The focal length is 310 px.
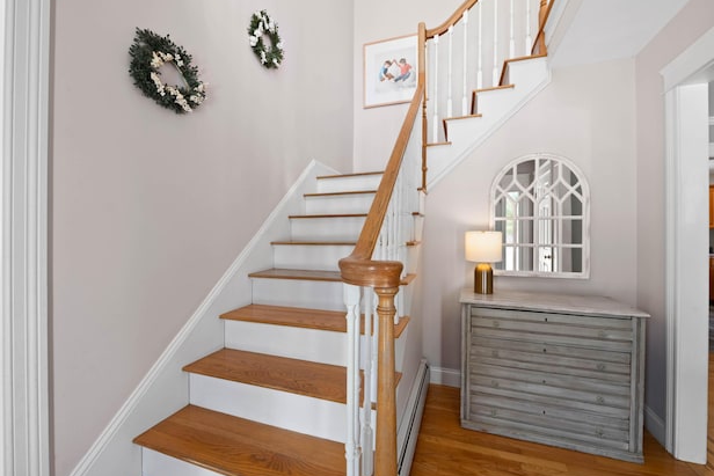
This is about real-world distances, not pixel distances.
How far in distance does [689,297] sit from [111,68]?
9.58 feet

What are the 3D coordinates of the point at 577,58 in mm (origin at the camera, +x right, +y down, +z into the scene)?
(1490, -1212, 2033)

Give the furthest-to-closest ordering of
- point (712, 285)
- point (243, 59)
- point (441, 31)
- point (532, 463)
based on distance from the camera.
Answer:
point (712, 285) > point (441, 31) > point (243, 59) > point (532, 463)

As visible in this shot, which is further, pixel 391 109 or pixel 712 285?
pixel 712 285

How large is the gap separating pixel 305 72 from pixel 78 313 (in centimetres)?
237

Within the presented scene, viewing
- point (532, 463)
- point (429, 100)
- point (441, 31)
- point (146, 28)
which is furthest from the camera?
point (429, 100)

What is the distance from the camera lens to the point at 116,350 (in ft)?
4.11

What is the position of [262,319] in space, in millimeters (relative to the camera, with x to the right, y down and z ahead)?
(-496, 427, 1624)

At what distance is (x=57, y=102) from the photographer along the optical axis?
107 cm

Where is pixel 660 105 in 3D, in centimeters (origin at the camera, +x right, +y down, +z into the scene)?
(178, -77, 176)

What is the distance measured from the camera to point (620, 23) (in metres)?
1.69

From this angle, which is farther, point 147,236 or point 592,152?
point 592,152

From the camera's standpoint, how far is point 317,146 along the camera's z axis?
2.84 metres

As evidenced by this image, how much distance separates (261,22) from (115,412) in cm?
234

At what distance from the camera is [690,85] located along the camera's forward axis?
157 cm

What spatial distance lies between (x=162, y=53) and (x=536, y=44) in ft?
8.21

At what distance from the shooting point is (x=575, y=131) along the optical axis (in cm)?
213

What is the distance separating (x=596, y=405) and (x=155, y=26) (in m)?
2.97

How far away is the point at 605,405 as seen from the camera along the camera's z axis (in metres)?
1.68

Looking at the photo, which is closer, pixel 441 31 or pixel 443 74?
pixel 441 31

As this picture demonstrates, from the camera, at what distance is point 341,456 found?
116cm

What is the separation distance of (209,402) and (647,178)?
2.81 meters

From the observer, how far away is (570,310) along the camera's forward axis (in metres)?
1.72
